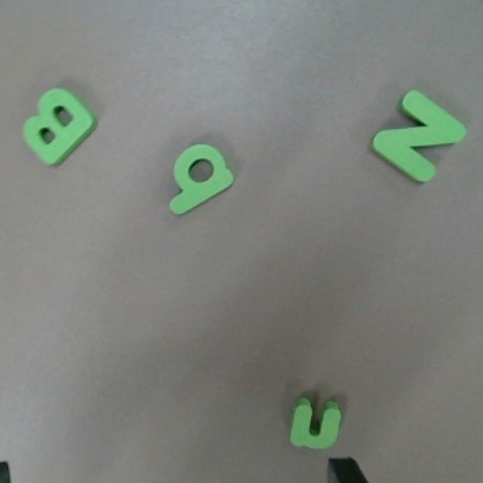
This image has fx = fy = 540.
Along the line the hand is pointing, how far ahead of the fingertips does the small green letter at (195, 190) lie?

About 92 mm

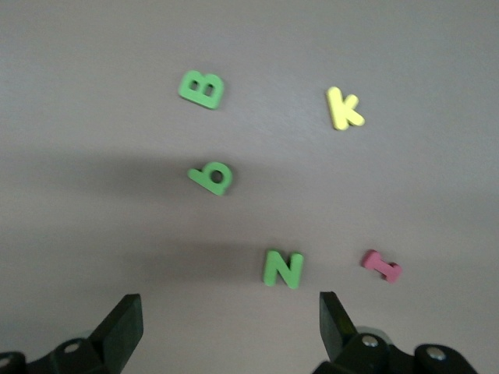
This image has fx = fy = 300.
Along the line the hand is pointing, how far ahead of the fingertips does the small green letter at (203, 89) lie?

About 82 mm

